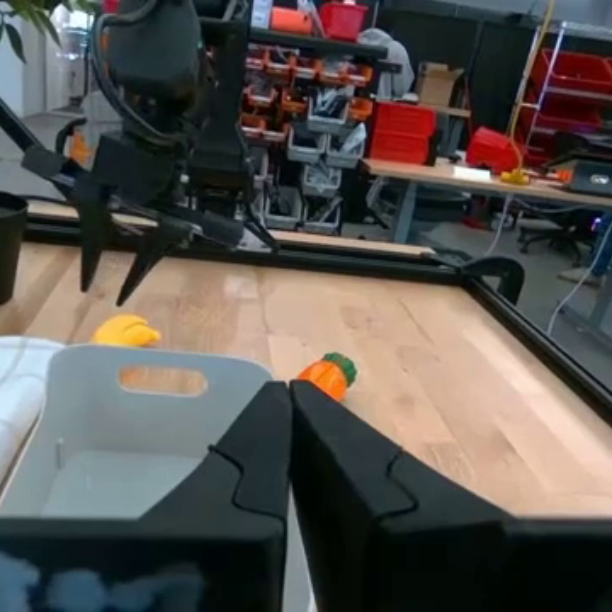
Starting from the middle of the photo, should the arm slide left or right to avoid the banana?
=> Right
To make the carrot bump the banana by a sideways shove, should the shove go rightward or leftward, as the camera sees it?
=> Leftward
